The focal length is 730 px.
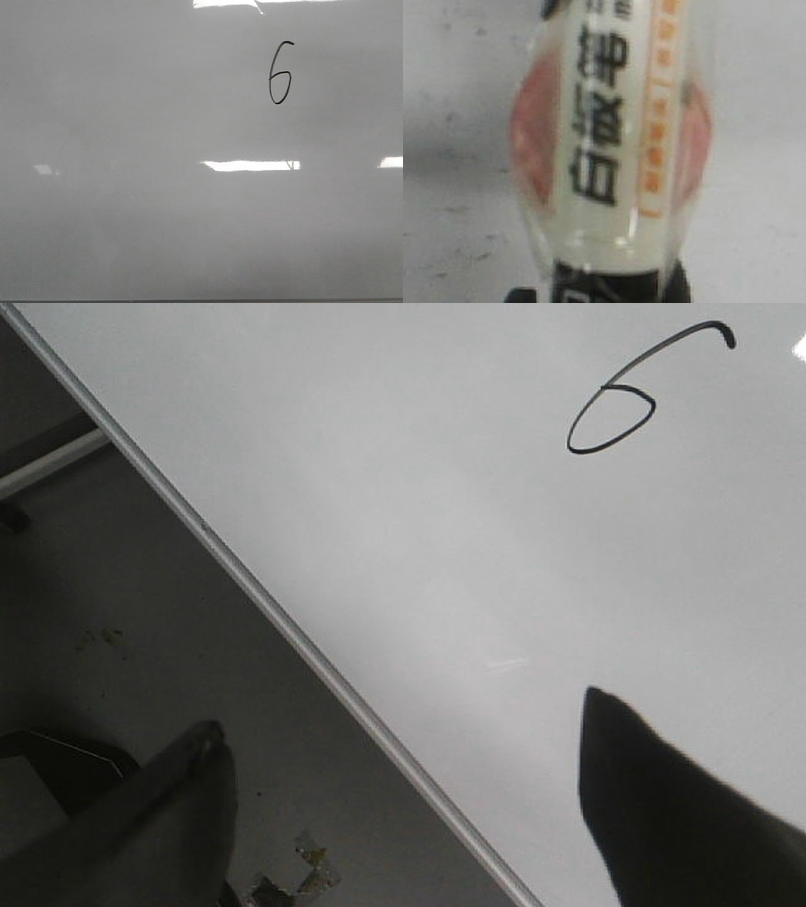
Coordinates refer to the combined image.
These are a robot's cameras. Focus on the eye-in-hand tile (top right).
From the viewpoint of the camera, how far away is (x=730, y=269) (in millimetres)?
194

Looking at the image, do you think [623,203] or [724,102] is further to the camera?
[724,102]

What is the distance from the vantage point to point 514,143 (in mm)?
102

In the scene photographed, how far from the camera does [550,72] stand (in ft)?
0.314

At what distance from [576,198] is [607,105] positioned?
0.013 metres

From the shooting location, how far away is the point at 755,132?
0.169 metres

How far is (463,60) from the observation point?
0.542ft

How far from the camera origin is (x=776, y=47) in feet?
0.515

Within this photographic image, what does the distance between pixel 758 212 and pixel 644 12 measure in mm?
101

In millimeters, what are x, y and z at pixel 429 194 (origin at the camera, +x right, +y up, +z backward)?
(-45, -11, -189)

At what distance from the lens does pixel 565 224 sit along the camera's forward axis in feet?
0.312

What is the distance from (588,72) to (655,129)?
0.037ft

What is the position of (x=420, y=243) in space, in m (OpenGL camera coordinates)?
(-0.050, -0.025, -0.199)

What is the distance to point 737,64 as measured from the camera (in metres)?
0.160

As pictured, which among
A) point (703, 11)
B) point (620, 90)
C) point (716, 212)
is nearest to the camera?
point (620, 90)

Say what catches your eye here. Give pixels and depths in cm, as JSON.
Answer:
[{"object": "whiteboard marker", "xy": [613, 117], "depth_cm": 9.2}]

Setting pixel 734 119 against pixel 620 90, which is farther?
pixel 734 119

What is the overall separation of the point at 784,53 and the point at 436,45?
0.249 feet
